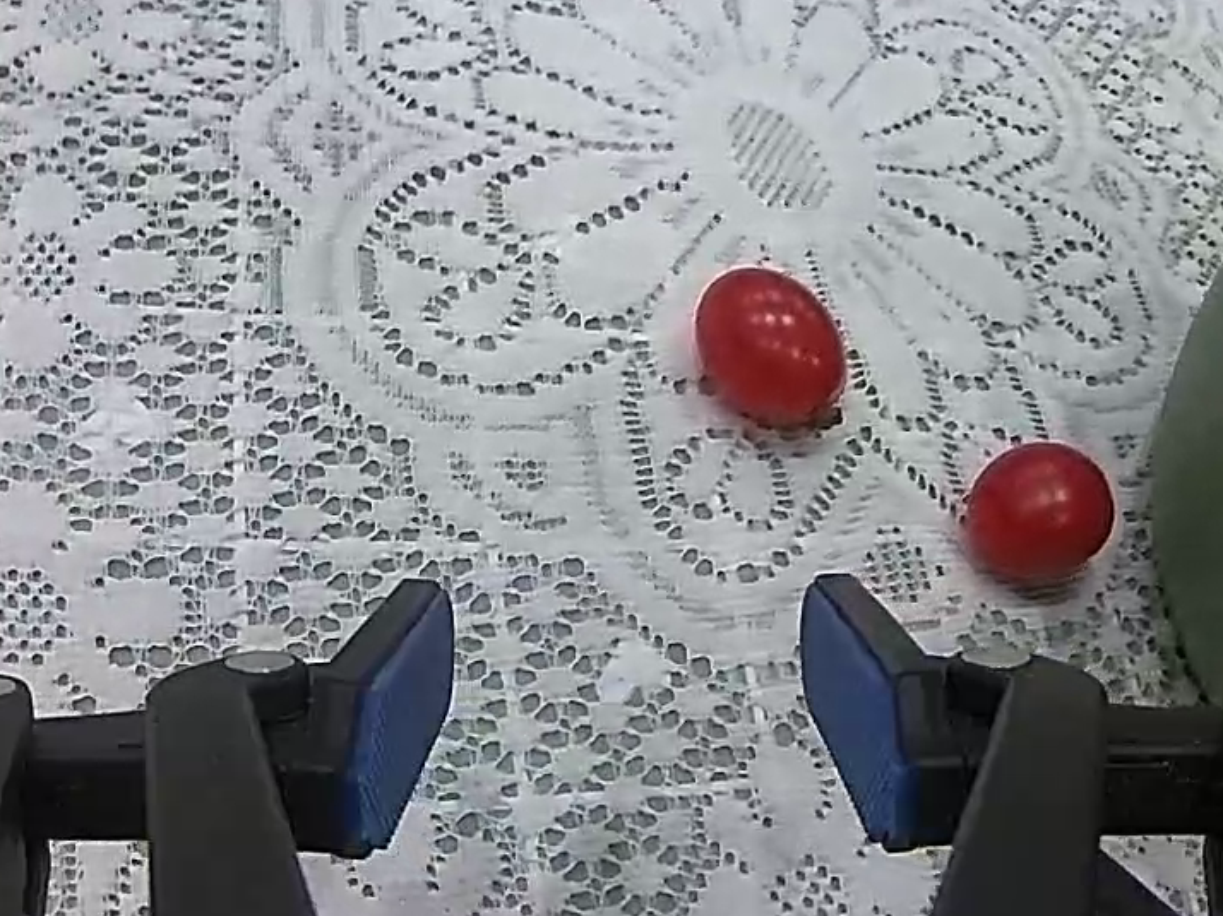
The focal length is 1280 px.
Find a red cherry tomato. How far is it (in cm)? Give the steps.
Location: (766, 338)
Edge pixels: (770, 267), (770, 425)
Size in the image = 425 − 267 = 158 px
True size ≈ 3.2 cm
Distance = focal length × true size ÷ size in the image = 1280 × 3.2 ÷ 158 = 25.9 cm
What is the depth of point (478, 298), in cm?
27.0
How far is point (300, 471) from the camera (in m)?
0.235
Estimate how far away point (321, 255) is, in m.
0.264
